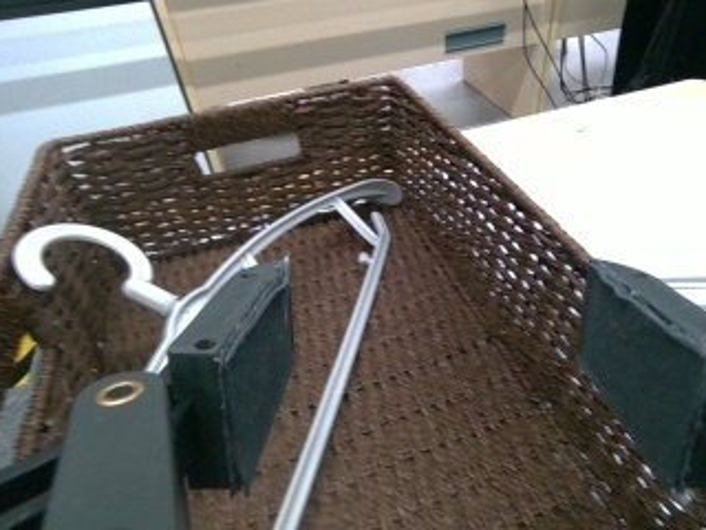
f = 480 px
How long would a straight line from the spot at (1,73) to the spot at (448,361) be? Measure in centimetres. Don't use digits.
one hundred thirty-four centimetres

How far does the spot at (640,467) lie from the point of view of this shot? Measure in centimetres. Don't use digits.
twenty centimetres

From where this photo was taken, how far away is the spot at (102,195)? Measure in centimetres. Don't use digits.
thirty-seven centimetres

